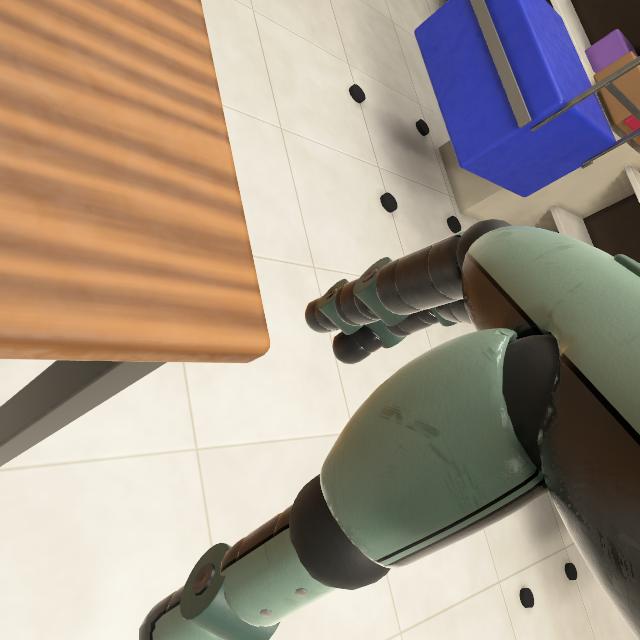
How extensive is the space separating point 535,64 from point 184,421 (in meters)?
1.776

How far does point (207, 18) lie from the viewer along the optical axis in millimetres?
2204

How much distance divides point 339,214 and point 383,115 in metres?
0.889

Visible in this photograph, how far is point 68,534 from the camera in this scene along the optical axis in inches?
47.25

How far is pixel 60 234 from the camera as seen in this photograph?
1.584ft

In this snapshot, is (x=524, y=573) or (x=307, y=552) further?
(x=524, y=573)

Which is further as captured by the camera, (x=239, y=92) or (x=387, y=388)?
(x=239, y=92)

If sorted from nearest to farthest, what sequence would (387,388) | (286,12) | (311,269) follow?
(387,388) → (311,269) → (286,12)

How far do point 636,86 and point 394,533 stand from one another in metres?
3.037

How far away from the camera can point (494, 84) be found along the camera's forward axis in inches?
88.83

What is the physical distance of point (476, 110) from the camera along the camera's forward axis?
2305 millimetres

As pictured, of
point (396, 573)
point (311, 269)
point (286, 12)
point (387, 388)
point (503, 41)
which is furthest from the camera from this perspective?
point (286, 12)

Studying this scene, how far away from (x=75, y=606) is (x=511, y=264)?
1.317 m

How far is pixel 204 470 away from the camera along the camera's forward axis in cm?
147.4

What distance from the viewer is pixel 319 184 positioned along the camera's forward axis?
230.8cm

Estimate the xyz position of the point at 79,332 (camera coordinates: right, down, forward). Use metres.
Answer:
(-0.191, 0.010, 0.463)

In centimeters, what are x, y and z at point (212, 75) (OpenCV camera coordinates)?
(-12.9, -29.4, 70.1)

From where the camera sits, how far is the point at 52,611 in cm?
112.9

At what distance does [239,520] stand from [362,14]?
9.278ft

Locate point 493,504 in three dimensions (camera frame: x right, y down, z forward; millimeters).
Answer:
(23, 25, 78)

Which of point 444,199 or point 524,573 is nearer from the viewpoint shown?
point 524,573

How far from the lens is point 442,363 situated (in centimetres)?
8.1

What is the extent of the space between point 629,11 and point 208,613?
428.9 cm
